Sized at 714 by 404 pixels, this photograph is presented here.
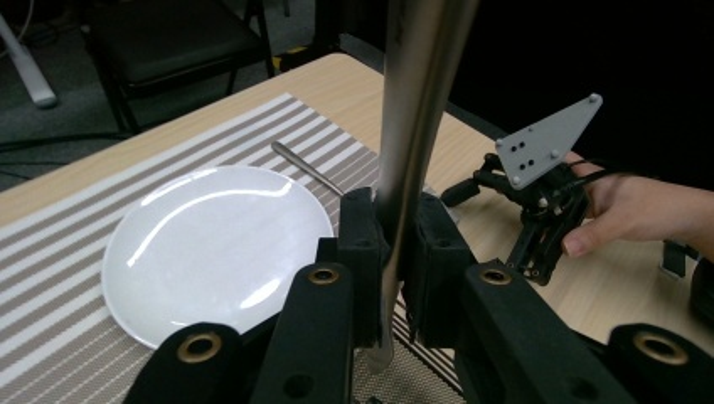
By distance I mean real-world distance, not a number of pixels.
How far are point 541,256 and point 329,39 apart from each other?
1.474 m

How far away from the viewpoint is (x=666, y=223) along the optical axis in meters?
0.290

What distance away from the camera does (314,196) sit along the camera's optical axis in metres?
0.378

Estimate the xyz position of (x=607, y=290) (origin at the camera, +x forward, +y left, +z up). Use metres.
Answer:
(0.362, -0.250, -0.088)

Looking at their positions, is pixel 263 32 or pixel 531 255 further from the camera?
pixel 263 32

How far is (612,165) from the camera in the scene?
1.024ft

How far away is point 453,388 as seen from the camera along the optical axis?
0.950 ft

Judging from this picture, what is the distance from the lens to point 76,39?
5.442 feet

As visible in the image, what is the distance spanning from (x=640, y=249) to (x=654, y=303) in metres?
0.065

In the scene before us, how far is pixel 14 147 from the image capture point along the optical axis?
122.4 cm

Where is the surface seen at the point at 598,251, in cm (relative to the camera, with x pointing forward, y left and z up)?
(39.2, -26.1, -5.3)

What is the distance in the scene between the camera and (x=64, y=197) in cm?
37.1

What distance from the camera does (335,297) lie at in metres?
0.065

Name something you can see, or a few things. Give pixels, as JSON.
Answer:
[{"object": "utensil", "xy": [408, 127]}]

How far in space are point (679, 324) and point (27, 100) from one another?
6.343 feet

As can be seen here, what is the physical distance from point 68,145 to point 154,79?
24.63 inches

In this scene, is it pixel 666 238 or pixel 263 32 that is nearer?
pixel 666 238

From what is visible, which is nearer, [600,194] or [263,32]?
[600,194]
